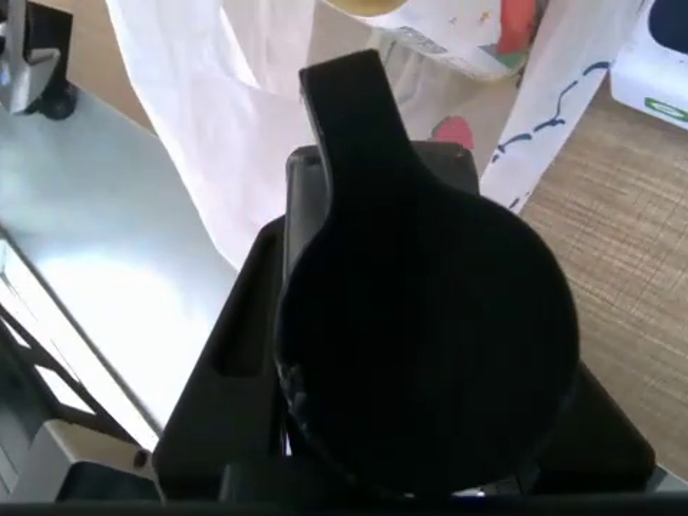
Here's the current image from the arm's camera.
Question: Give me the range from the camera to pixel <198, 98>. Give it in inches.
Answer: Estimated at 7 inches.

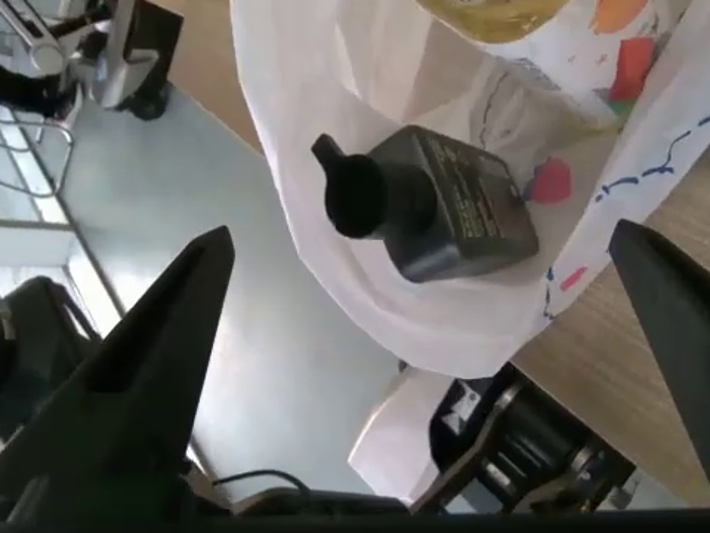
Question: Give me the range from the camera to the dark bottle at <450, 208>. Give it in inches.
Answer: Estimated at 8 inches.

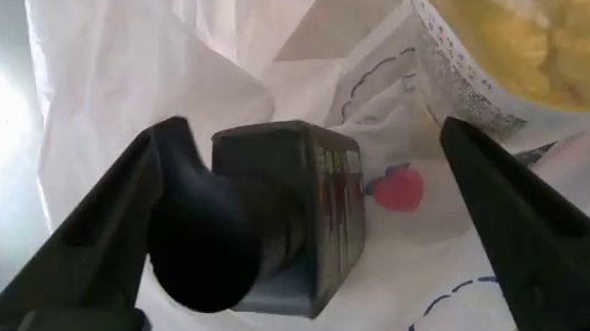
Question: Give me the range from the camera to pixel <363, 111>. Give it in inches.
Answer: Estimated at 8 inches.

